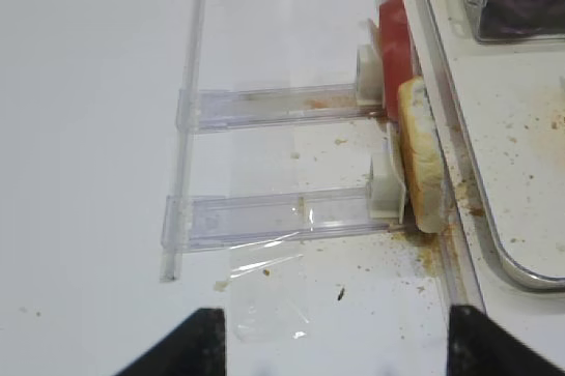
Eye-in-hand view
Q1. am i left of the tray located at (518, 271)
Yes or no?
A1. Yes

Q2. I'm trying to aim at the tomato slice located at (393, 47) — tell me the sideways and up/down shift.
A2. Right: 1.5 inches, then up: 2.3 inches

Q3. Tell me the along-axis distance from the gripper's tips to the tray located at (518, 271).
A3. 6.4 inches

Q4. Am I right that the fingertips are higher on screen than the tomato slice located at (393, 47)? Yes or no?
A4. No

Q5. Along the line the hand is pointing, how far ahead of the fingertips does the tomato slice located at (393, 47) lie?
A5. 9.3 inches

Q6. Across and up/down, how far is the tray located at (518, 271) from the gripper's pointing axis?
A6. Right: 4.3 inches, then down: 2.5 inches

